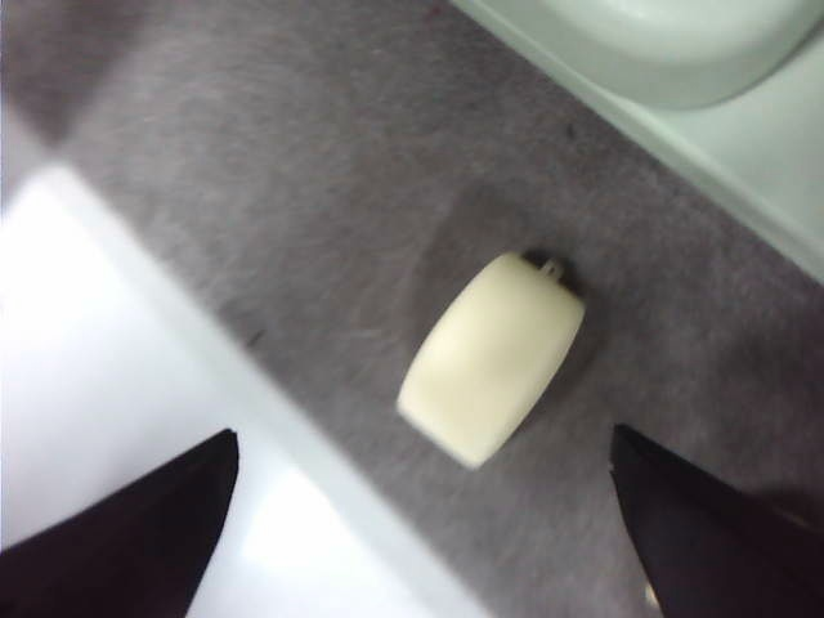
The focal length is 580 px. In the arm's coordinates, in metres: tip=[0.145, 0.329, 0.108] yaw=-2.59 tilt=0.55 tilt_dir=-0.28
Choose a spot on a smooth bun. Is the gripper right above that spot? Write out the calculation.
Smooth bun: at (489, 357)
Going straight down, the gripper lands at: (481, 418)
Error right in the image ≈ 0.002 m
Error up in the image ≈ 0.016 m
Image right, in the arm's axes = (cos(yaw), sin(yaw)) = (cos(-2.59), sin(-2.59)) = (-0.852, -0.524)
Image up, in the arm's axes = (-sin(yaw), cos(yaw)) = (0.524, -0.852)
Move = error right * image right + error up * image up = 0.002 * (-0.852, -0.524) + 0.016 * (0.524, -0.852) = (0.007, -0.015) m
Target = tip + move = (0.145, 0.329) + (0.007, -0.015) = (0.152, 0.314) m
Length of the move = sqrt(0.007^2 + (-0.015)^2) = 0.017 m
Lined up (within 0.02 m)? 0.017 < 0.02, so yes
